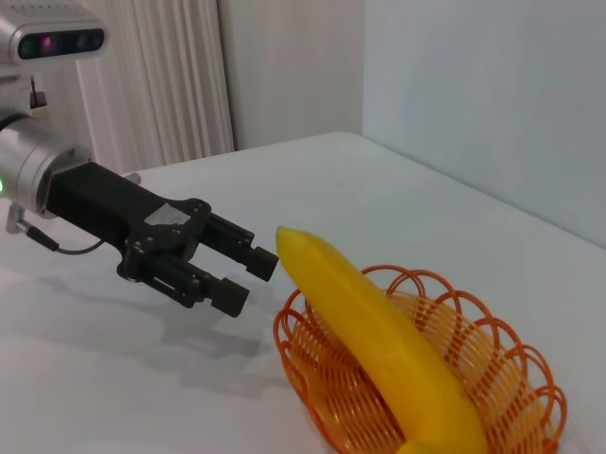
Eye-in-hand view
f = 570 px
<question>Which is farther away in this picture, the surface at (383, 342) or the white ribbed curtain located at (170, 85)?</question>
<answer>The white ribbed curtain located at (170, 85)</answer>
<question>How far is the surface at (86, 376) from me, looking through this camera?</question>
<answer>~14.4 inches</answer>
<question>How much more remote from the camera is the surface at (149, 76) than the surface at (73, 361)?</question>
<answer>~40.0 inches</answer>
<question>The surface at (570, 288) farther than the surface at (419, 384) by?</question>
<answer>~5.3 inches</answer>
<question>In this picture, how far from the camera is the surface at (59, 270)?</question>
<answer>~19.4 inches</answer>
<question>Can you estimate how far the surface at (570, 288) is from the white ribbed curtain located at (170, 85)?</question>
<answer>~47.2 inches</answer>
